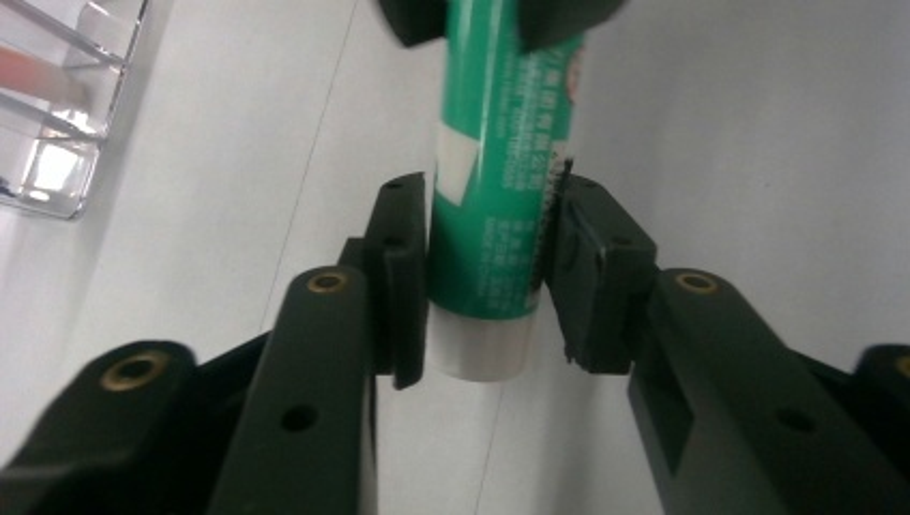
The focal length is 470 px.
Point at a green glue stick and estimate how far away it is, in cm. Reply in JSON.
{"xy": [509, 86], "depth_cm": 7.1}
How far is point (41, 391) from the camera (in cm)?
20.5
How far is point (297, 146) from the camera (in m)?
0.178
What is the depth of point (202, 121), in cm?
20.3
